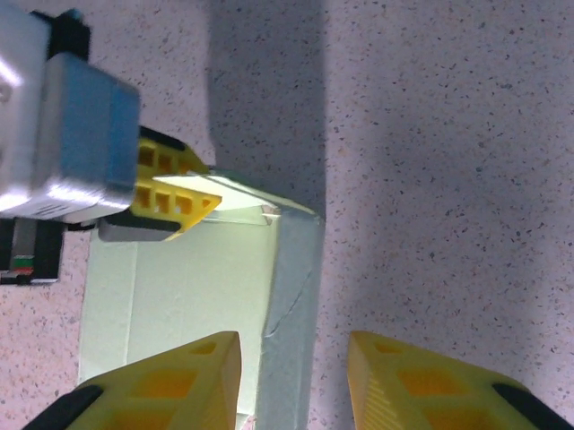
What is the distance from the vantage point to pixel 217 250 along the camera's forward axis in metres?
0.263

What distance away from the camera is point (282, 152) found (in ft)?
0.854

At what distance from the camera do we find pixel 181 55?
27.3 centimetres

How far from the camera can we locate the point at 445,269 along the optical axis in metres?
0.243

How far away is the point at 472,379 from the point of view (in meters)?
0.064

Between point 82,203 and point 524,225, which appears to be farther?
point 524,225

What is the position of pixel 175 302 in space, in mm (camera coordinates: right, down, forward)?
(-86, 64, 266)

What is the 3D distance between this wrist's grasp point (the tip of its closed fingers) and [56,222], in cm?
10.9

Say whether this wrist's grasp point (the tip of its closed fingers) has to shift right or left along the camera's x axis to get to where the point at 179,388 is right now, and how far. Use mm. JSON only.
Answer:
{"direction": "left", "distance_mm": 24}

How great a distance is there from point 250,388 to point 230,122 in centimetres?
19.9

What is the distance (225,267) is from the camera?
0.262 m

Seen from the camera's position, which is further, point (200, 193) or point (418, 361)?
point (200, 193)

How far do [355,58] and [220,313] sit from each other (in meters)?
0.213

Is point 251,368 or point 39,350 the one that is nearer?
point 251,368

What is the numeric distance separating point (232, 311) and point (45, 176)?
18.6cm

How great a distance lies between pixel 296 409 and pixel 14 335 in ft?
0.768

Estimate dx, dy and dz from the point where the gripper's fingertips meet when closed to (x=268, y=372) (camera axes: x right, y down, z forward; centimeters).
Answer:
(-1.6, 7.6, 15.8)

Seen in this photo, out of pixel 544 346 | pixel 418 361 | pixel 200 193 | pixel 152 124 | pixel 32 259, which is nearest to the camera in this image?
pixel 418 361

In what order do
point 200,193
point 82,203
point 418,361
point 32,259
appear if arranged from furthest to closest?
point 200,193 → point 32,259 → point 82,203 → point 418,361

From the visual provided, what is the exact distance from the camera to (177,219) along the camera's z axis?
180 millimetres

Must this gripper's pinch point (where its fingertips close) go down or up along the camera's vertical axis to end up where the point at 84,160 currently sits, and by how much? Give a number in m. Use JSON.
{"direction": "up", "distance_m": 0.051}

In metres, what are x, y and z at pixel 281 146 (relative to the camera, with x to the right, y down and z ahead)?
(-0.005, -0.053, 0.260)

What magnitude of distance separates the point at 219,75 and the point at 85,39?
0.177m

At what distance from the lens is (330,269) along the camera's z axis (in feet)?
0.829

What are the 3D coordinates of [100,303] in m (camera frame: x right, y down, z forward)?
(-0.147, 0.066, 0.273)

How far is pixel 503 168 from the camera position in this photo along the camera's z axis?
24.0 centimetres

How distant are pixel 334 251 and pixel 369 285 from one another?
34mm
